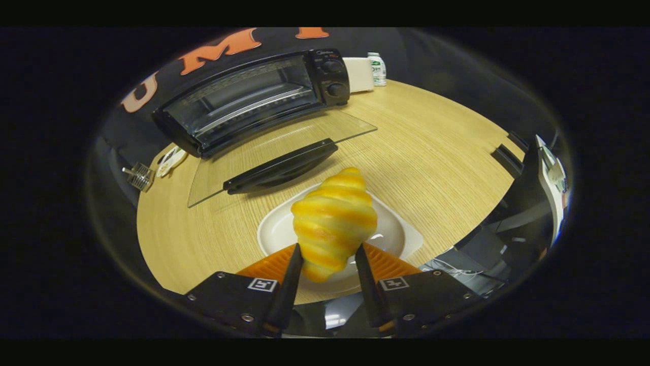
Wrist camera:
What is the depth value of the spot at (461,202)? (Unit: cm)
Somewhere near 17.9 centimetres.
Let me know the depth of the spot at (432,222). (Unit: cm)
The camera is 17.5 centimetres from the spot at (432,222).
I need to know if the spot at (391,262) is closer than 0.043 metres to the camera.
no
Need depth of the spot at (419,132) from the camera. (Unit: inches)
9.9 inches, roughly.
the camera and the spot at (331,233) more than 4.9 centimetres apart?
yes
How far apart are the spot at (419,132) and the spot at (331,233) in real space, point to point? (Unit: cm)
Somewhere around 26.3 centimetres.
